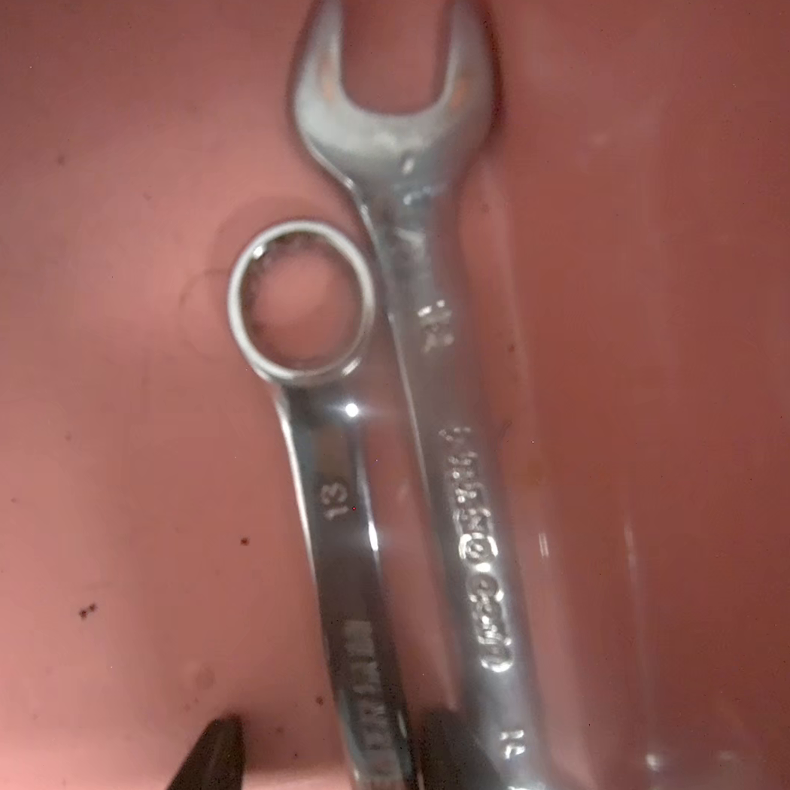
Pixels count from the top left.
- The gripper tips — how far from the topmost wrench near [399, 159]?
- 3.6 in
